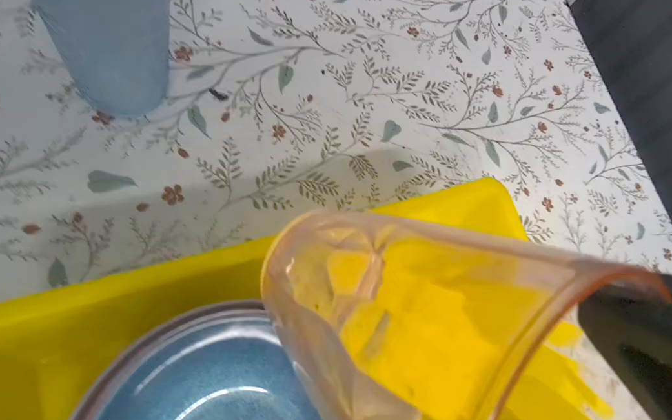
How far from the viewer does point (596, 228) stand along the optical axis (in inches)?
19.59

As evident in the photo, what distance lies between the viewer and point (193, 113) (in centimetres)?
41.7

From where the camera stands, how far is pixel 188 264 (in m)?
0.272

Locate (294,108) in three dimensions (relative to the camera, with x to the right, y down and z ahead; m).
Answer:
(-0.037, -0.093, 0.446)

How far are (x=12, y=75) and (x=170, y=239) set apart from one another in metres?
0.170

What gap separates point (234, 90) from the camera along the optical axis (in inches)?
17.14

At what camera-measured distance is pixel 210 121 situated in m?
0.418

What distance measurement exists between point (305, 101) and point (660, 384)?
397mm

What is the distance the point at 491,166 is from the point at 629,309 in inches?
16.19

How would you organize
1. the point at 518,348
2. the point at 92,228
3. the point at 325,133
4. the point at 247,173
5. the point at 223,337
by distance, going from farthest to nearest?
1. the point at 325,133
2. the point at 247,173
3. the point at 92,228
4. the point at 223,337
5. the point at 518,348

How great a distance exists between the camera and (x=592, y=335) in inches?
4.41

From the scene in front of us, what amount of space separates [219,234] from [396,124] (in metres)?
0.212

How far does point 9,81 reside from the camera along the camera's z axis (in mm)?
387

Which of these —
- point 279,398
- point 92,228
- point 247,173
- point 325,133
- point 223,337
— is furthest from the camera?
point 325,133

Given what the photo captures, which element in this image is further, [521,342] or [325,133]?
[325,133]

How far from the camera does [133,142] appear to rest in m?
0.394

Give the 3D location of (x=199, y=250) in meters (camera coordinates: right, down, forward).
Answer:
(-0.106, 0.031, 0.375)

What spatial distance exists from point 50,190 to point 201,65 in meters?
0.159

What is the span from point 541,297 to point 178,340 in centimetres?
18.4

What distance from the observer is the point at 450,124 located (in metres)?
0.493

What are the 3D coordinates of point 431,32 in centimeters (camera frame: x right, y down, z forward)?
(12.2, -20.8, 53.6)

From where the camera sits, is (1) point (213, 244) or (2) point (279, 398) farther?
(1) point (213, 244)

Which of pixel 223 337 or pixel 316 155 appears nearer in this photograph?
pixel 223 337
